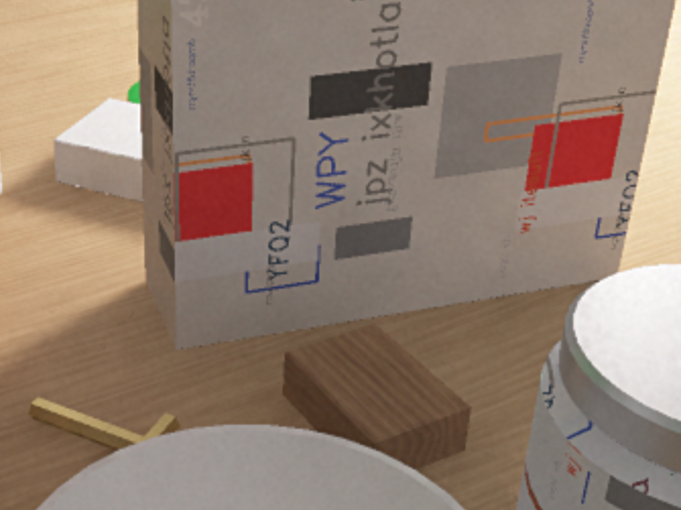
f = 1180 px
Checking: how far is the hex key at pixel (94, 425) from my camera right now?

Roughly 42.6 centimeters

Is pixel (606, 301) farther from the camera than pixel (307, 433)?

No

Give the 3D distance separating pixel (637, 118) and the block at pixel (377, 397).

Roughly 17.0 centimeters

